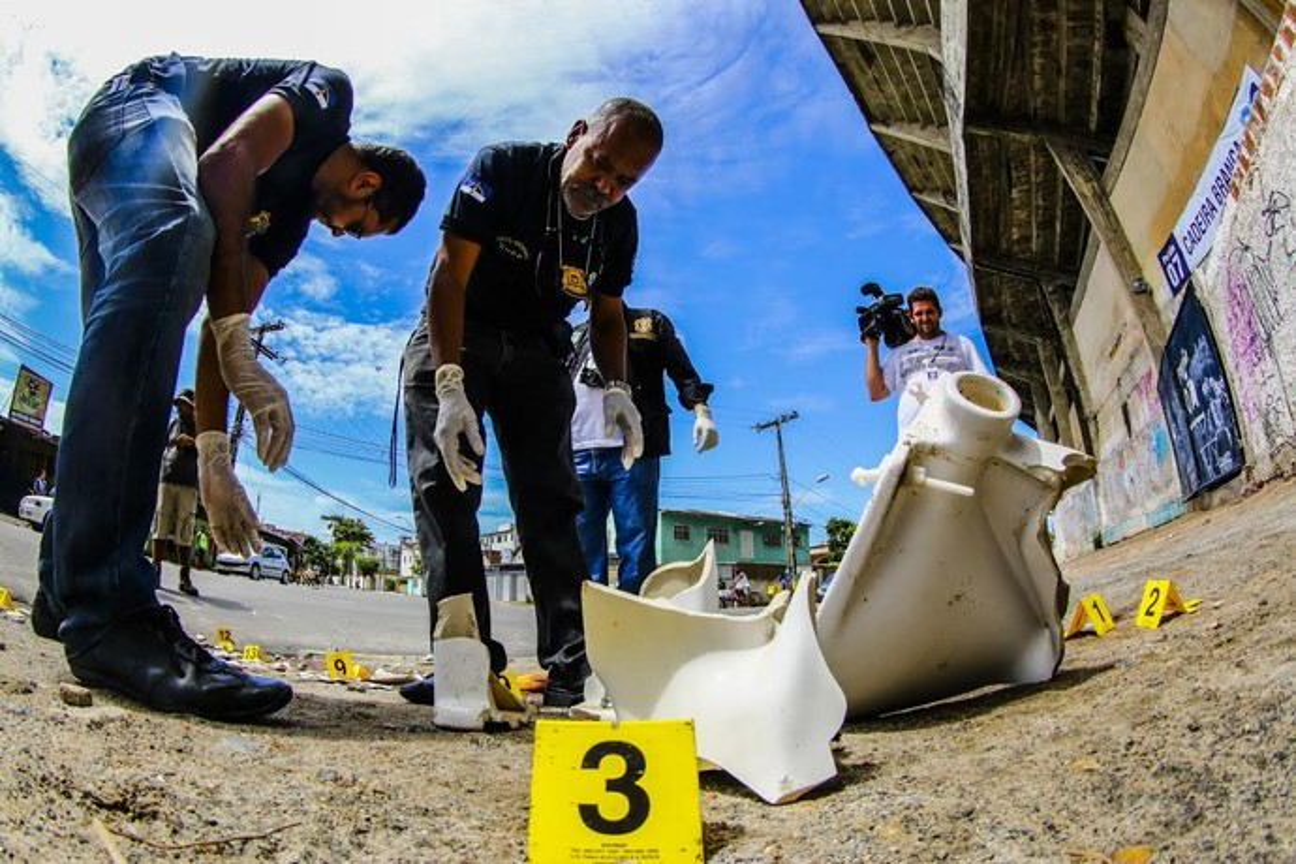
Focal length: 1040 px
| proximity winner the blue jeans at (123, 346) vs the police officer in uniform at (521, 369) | The blue jeans |
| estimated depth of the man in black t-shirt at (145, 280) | 1.60 m |
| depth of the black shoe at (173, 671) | 1.52 m |
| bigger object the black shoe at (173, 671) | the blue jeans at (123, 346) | The blue jeans |
